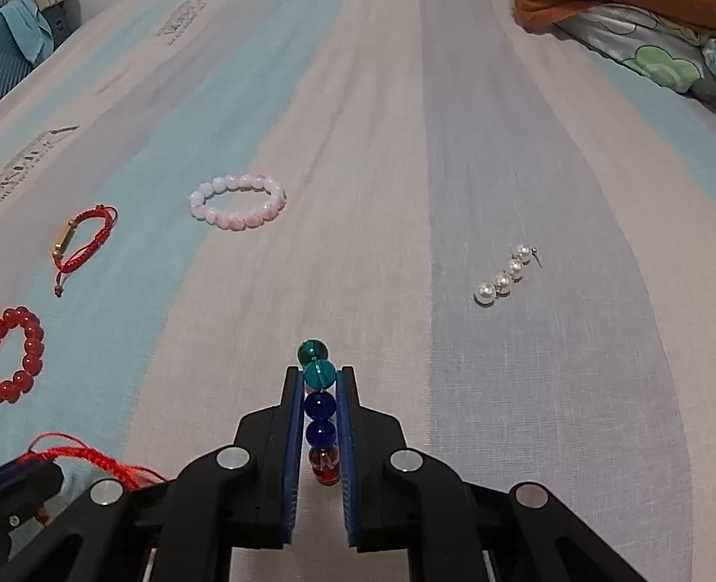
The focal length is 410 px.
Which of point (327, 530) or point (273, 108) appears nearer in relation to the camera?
point (327, 530)

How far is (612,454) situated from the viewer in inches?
6.47

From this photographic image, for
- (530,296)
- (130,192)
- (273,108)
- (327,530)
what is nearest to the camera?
(327,530)

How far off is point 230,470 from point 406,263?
0.620ft

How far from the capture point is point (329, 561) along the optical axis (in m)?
0.146

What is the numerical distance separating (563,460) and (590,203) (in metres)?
0.203

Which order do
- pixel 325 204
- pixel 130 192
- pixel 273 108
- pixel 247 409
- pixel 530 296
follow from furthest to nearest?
pixel 273 108
pixel 130 192
pixel 325 204
pixel 530 296
pixel 247 409

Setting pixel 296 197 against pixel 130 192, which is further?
pixel 130 192

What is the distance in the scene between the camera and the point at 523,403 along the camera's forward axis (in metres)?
0.187

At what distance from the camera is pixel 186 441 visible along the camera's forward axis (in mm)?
180

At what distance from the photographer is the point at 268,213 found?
275 mm

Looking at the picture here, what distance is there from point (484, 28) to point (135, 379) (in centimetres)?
70.8

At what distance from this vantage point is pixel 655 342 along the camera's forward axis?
0.199 meters

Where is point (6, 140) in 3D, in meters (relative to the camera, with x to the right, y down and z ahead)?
(-0.610, -0.263, 0.474)

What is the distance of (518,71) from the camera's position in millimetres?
455

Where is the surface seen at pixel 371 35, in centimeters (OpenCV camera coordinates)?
(2.9, -39.3, 54.0)

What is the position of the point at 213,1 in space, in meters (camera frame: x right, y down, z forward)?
(-0.329, -0.691, 0.743)

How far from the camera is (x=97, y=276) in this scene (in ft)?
0.832

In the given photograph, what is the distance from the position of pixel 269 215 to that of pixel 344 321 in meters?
0.103

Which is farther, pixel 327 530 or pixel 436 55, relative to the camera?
pixel 436 55

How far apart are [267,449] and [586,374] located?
0.595 feet

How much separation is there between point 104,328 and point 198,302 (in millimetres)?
69

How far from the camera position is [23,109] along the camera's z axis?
1.819 ft
